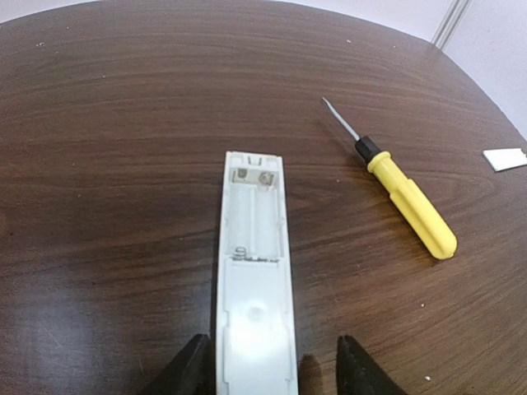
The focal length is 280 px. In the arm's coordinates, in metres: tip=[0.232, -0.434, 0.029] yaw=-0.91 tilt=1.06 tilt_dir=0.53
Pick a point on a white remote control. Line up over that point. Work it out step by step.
White remote control: at (254, 288)
Spot straight below the gripper: (273, 348)
Offset right in the image ≈ -0.008 m
Offset up in the image ≈ 0.023 m
Image right, in the arm's axes = (cos(yaw), sin(yaw)) = (cos(-0.91), sin(-0.91)) = (0.614, -0.790)
Image up, in the arm's axes = (-sin(yaw), cos(yaw)) = (0.790, 0.614)
Move = offset right · image right + offset up · image up = -0.008 · (0.614, -0.790) + 0.023 · (0.790, 0.614) = (0.013, 0.020) m
Target = tip + move = (0.232, -0.434) + (0.013, 0.020) = (0.245, -0.414) m
Length of the move = √(0.013² + 0.020²) = 0.024 m
Lined up already (within 0.02 m)? 0.024 ≥ 0.02, so no
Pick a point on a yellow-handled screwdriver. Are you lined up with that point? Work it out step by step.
Yellow-handled screwdriver: at (409, 206)
Spot straight below the gripper: (273, 348)
Offset right in the image ≈ 0.090 m
Offset up in the image ≈ 0.082 m
Image right, in the arm's axes = (cos(yaw), sin(yaw)) = (cos(-0.91), sin(-0.91)) = (0.614, -0.790)
Image up, in the arm's axes = (-sin(yaw), cos(yaw)) = (0.790, 0.614)
Move = offset right · image right + offset up · image up = 0.090 · (0.614, -0.790) + 0.082 · (0.790, 0.614) = (0.120, -0.021) m
Target = tip + move = (0.232, -0.434) + (0.120, -0.021) = (0.352, -0.455) m
Length of the move = √(0.120² + (-0.021)²) = 0.122 m
Lined up (within 0.02 m)? 0.122 ≥ 0.02, so no
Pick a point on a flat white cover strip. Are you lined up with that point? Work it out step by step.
Flat white cover strip: at (504, 158)
Spot straight below the gripper: (273, 348)
Offset right in the image ≈ 0.306 m
Offset up in the image ≈ 0.193 m
Image right, in the arm's axes = (cos(yaw), sin(yaw)) = (cos(-0.91), sin(-0.91)) = (0.614, -0.790)
Image up, in the arm's axes = (-sin(yaw), cos(yaw)) = (0.790, 0.614)
Move = offset right · image right + offset up · image up = 0.306 · (0.614, -0.790) + 0.193 · (0.790, 0.614) = (0.340, -0.123) m
Target = tip + move = (0.232, -0.434) + (0.340, -0.123) = (0.572, -0.557) m
Length of the move = √(0.340² + (-0.123)²) = 0.362 m
Lined up (within 0.02 m)? 0.362 ≥ 0.02, so no
